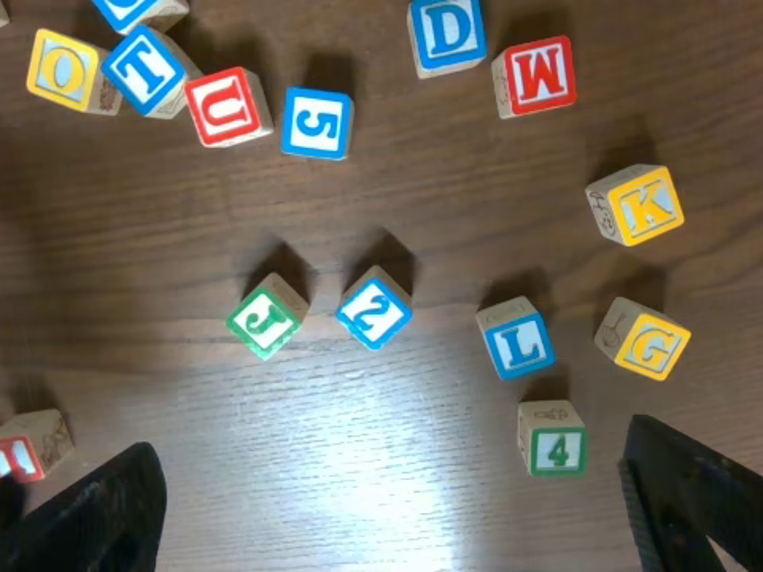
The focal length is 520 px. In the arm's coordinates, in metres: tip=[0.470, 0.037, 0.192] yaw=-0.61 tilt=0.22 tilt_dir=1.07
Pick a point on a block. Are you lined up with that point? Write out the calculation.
Block: at (511, 323)
Where the gripper would land: (386, 284)
Gap right in the image ~ 0.064 m
Gap up in the image ~ -0.020 m
Image right, in the arm's axes = (cos(yaw), sin(yaw)) = (cos(-0.61), sin(-0.61)) = (0.820, -0.573)
Image up, in the arm's axes = (-sin(yaw), cos(yaw)) = (0.573, 0.820)
Move = gap right * image right + gap up * image up = 0.064 * (0.820, -0.573) + (-0.020) * (0.573, 0.820) = (0.041, -0.053) m
Target = tip + move = (0.470, 0.037) + (0.041, -0.053) = (0.511, -0.016) m
Length of the move = sqrt(0.041**2 + (-0.053)**2) = 0.067 m
Lined up (within 0.02 m)? 0.067 >= 0.02, so no
